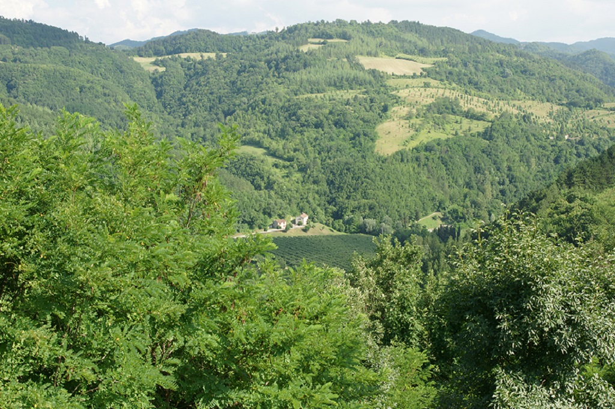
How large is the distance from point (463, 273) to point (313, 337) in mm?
7790

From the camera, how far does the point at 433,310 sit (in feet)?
66.2

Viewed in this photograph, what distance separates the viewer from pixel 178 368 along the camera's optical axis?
35.1 ft

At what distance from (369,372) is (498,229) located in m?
7.16

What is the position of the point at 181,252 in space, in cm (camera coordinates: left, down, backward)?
(255, 97, -998)

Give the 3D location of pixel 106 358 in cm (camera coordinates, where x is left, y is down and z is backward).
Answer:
(384, 296, -946)

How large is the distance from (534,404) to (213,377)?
894 cm

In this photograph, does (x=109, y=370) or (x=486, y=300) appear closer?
(x=109, y=370)

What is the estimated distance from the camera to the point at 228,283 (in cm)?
986

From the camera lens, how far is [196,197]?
41.8 ft

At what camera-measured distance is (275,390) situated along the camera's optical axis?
9891mm

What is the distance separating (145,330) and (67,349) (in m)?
1.41

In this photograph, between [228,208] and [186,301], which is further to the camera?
[228,208]

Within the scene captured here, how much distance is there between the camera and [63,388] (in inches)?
358

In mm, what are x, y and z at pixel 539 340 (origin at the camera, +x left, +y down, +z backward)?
(-6712, 3943, -14352)

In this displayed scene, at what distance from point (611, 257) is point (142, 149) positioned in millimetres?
14141

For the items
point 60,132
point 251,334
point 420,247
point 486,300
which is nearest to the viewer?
point 251,334

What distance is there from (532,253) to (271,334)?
9213 mm

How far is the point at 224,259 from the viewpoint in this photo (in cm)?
1062

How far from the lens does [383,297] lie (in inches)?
1403

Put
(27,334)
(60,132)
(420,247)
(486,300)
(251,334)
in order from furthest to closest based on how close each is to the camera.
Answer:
(420,247)
(486,300)
(60,132)
(251,334)
(27,334)

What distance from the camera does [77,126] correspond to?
41.7ft
